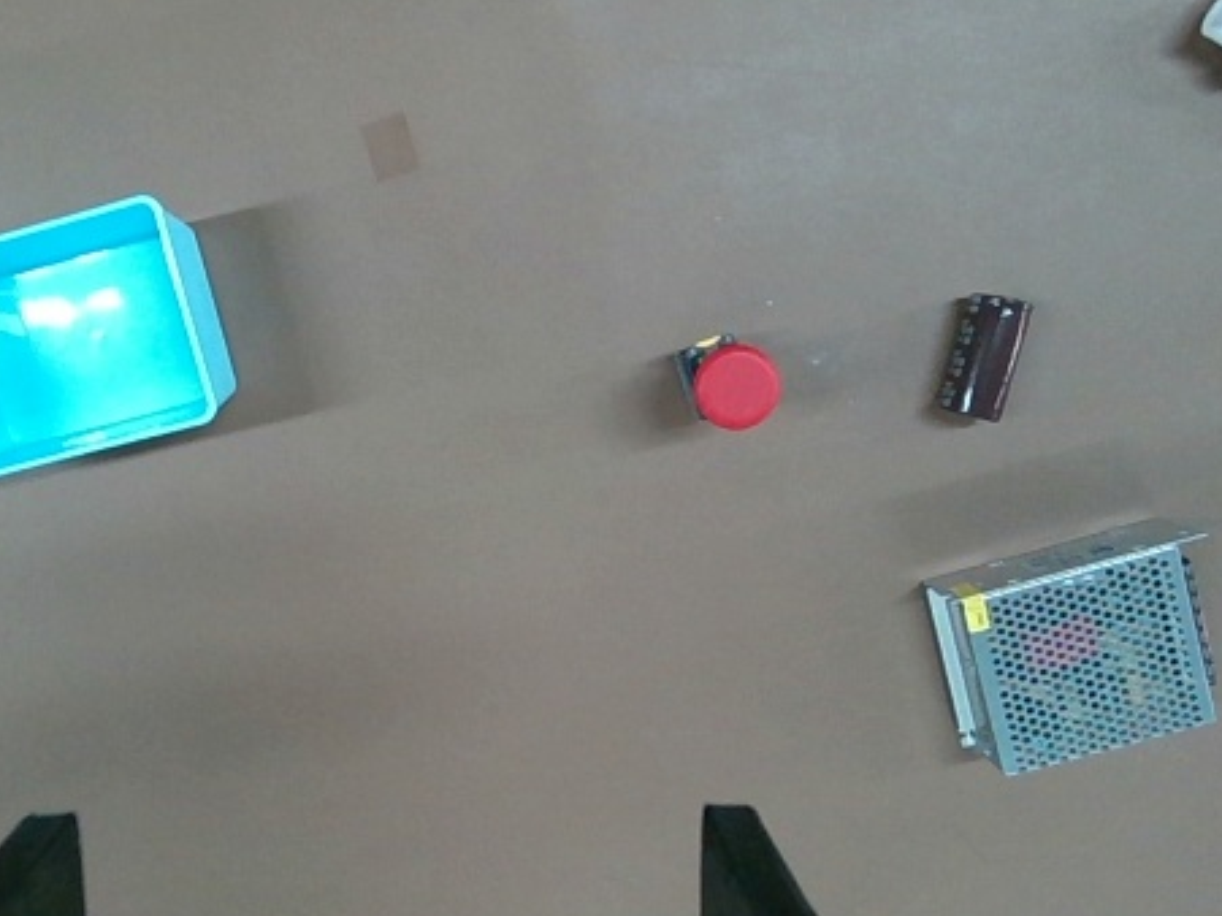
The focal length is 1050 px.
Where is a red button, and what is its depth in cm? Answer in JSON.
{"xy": [735, 386], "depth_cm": 47.0}
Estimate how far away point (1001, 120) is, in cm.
52.5
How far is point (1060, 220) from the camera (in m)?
0.53
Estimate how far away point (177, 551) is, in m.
0.57
